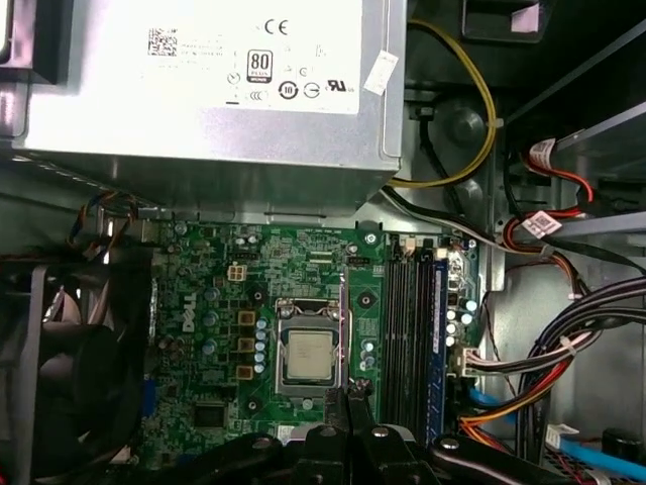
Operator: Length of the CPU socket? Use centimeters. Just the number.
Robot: 6.6
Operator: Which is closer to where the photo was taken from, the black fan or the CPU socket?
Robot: black fan
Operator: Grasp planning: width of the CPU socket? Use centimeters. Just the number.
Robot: 4.2
